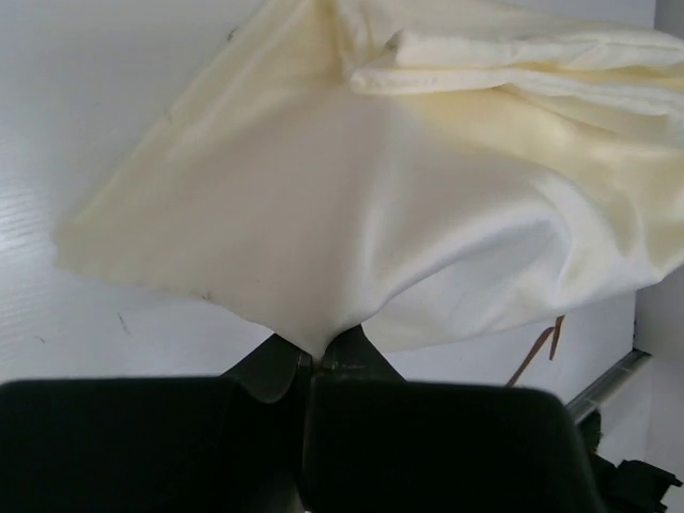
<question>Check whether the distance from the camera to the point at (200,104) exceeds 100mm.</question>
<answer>yes</answer>
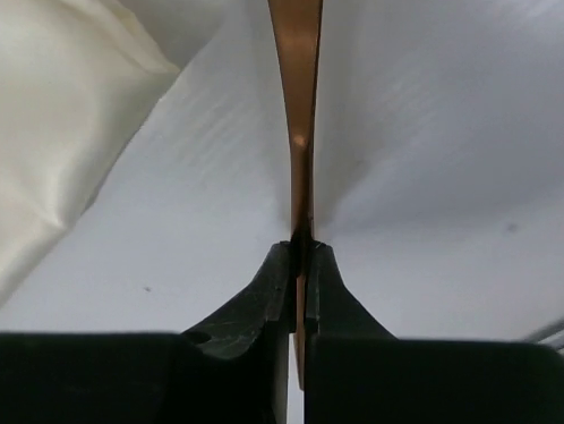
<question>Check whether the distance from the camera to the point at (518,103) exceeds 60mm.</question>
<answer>yes</answer>
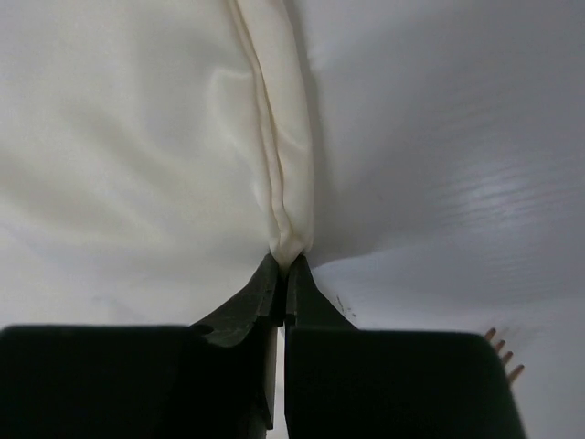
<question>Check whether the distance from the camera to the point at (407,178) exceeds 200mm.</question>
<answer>no</answer>
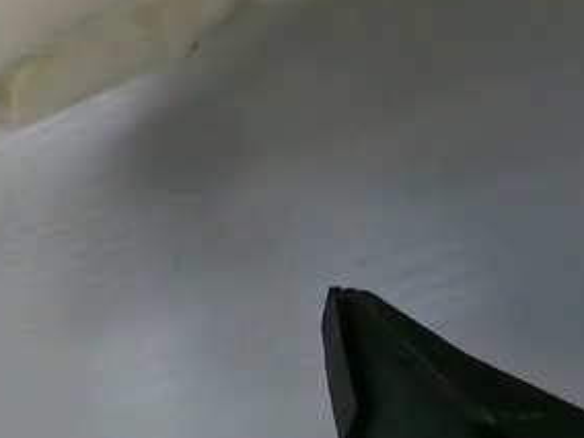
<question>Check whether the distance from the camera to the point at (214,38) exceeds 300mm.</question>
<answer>no</answer>
